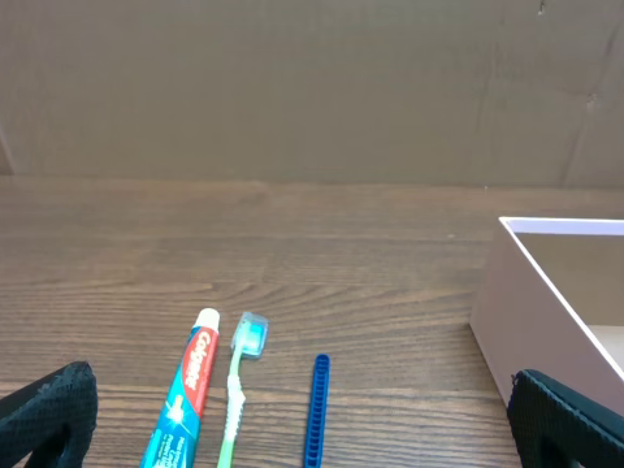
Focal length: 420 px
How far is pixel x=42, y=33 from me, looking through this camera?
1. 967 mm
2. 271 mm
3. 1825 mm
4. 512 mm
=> 4
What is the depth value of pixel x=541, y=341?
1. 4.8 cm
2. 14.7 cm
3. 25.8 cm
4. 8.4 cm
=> 3
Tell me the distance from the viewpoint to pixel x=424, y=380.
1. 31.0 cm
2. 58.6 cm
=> 1
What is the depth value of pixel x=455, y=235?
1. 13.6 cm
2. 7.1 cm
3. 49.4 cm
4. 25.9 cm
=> 3
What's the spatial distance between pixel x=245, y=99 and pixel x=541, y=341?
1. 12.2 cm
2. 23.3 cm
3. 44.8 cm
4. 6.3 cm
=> 3
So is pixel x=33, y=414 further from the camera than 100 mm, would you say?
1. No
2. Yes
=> 1
